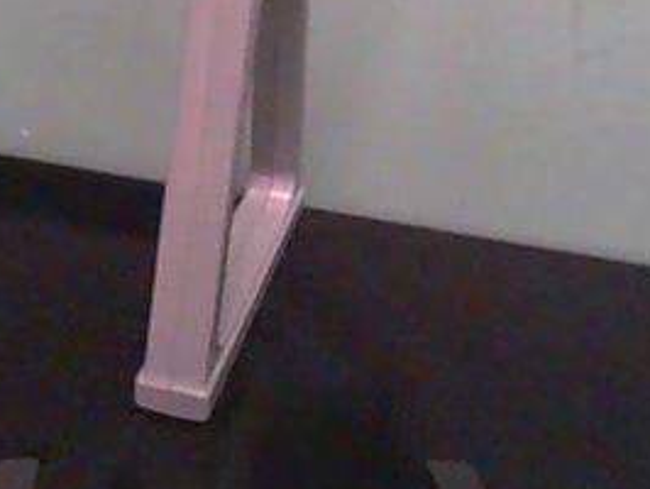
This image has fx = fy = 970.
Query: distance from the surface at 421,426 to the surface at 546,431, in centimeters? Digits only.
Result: 4.3
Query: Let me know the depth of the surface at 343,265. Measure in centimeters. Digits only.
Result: 42.3
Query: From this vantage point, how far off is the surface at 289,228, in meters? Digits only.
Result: 0.427
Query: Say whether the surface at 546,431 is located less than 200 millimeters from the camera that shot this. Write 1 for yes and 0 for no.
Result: 0
